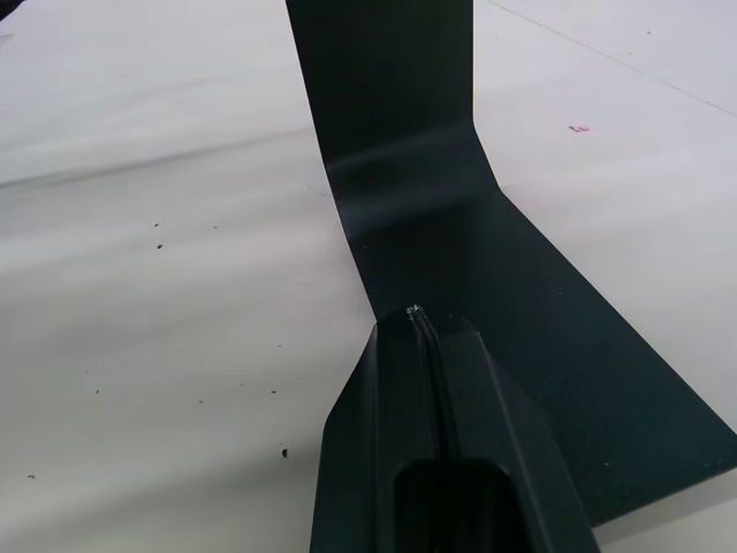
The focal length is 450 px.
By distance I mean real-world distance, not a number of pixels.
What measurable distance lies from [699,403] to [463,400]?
54 mm

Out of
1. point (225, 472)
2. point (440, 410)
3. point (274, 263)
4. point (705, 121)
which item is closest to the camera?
point (440, 410)

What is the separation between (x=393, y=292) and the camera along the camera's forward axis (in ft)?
0.365

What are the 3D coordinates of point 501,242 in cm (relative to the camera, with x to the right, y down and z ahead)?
(3.5, -0.9, 11.9)

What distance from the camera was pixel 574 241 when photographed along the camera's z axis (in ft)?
0.396

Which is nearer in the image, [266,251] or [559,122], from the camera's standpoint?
[266,251]

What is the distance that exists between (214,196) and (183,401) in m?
0.079

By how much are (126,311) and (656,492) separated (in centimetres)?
12.4

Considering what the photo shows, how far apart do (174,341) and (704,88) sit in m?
0.230

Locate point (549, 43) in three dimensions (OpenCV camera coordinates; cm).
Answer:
(9.7, -12.6, 24.1)

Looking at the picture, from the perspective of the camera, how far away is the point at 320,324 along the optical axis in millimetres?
109

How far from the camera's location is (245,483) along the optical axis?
0.083m

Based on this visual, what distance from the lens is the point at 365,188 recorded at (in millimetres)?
131

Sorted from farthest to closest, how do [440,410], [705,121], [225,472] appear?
[705,121] > [225,472] > [440,410]

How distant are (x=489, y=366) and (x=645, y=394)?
0.123 ft

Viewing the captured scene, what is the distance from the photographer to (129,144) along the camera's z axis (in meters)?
0.190

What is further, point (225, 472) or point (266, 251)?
point (266, 251)

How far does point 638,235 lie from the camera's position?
123 millimetres

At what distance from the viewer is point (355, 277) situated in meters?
0.116

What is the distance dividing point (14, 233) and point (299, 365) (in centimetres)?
12.0

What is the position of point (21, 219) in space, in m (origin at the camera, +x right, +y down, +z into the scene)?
(-0.123, -0.020, 0.155)

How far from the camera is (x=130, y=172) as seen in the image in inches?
6.82

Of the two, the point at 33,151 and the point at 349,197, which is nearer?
the point at 349,197
